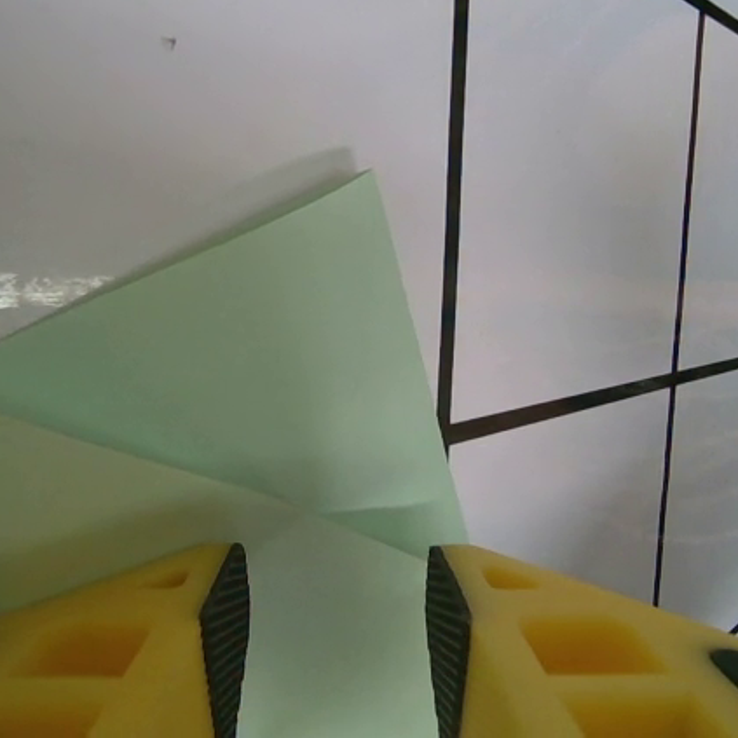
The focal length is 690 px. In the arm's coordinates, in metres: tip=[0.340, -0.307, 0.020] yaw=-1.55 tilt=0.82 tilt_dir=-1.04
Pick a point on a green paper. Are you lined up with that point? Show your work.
Green paper: at (25, 512)
Where the gripper would land if it went straight down: (282, 548)
Error right in the image ~ -0.037 m
Error up in the image ~ 0.014 m
Image right, in the arm's axes = (cos(yaw), sin(yaw)) = (cos(-1.55), sin(-1.55)) = (0.021, -1.000)
Image up, in the arm's axes = (-sin(yaw), cos(yaw)) = (1.000, 0.021)
Move = error right * image right + error up * image up = -0.037 * (0.021, -1.000) + 0.014 * (1.000, 0.021) = (0.013, 0.037) m
Target = tip + move = (0.340, -0.307) + (0.013, 0.037) = (0.353, -0.270) m
Length of the move = sqrt(0.013**2 + 0.037**2) = 0.039 m
Lined up (within 0.02 m)? 0.039 >= 0.02, so no
